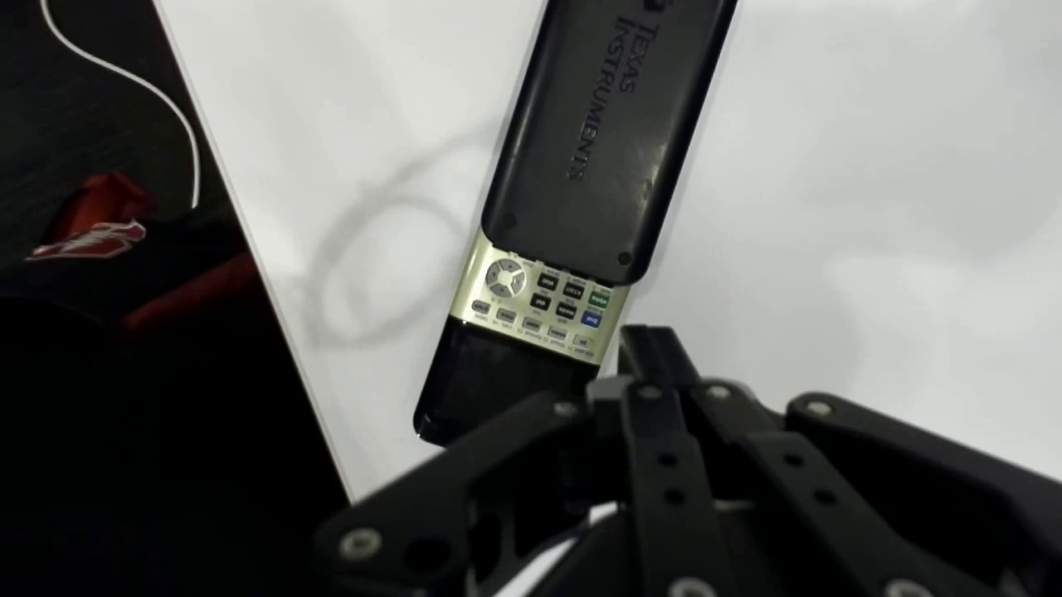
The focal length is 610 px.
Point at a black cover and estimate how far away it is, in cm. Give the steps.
Position in the image: (625, 55)
Endpoints: (520, 93), (687, 146)
Apparent size = sqrt((687 - 520)**2 + (146 - 93)**2) = 175 px
Actual size ~ 8.0 cm
Distance = focal length * actual size / apparent size = 610 * 8.0 / 175 = 27.9 cm
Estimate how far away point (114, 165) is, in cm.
96.8
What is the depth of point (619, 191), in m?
0.281
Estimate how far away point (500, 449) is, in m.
0.106
